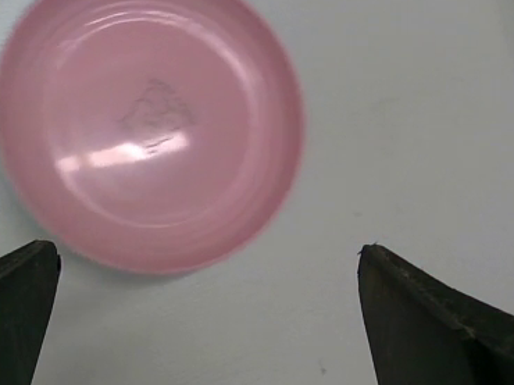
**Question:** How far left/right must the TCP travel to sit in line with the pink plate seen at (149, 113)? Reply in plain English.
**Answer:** The side offset from the fingertips to the pink plate seen at (149, 113) works out to 4.7 centimetres to the left.

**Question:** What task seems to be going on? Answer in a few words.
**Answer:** Possibly reaching for a plate

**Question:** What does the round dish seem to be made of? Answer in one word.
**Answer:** Plastic

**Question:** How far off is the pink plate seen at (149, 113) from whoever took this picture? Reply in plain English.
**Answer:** From where the picture was taken, the pink plate seen at (149, 113) is about 37.1 centimetres away.

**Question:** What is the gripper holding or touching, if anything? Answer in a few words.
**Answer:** Nothing, it's empty

